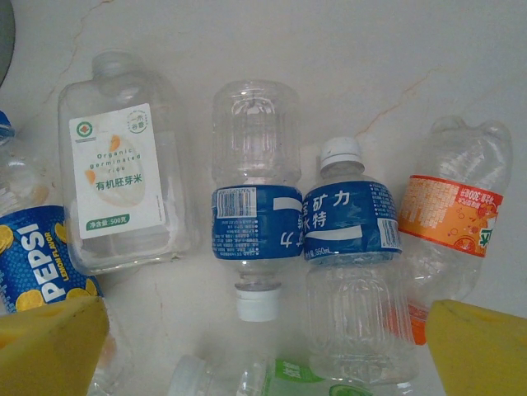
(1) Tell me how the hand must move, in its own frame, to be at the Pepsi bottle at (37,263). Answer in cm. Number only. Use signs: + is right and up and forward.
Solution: [-15.1, -6.2, 10.0]
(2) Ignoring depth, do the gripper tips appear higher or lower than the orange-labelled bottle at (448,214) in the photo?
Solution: Lower.
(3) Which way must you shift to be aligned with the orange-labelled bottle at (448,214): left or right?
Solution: right
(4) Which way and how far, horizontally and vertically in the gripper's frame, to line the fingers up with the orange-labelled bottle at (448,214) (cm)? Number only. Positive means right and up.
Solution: [11.7, -3.0]
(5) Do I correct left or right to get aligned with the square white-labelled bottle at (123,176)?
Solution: left
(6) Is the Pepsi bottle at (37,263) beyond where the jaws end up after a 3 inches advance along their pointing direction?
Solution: Yes.
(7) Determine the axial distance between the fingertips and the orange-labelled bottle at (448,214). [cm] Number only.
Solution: 11.1
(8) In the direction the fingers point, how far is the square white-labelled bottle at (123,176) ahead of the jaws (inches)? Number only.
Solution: 5.3
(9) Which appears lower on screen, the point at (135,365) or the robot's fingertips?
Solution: The point at (135,365).
